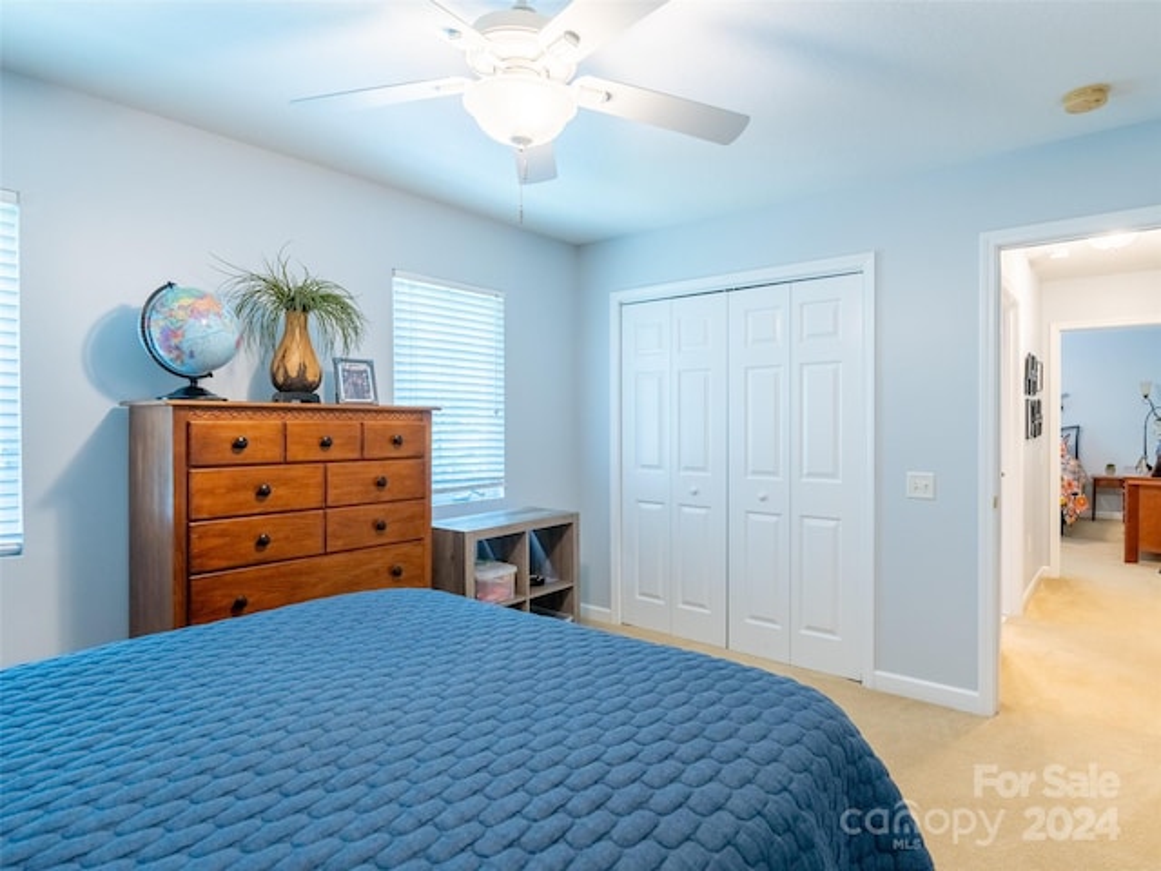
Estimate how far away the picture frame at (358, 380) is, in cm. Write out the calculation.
Edges: (355, 358), (355, 403)
Actual size ≈ 20.3 cm
Size in the image = 403 − 358 = 45 px
Focal length ≈ 660 px
Depth = focal length × actual size / size in the image = 660 × 20.3 / 45 = 297.7 cm
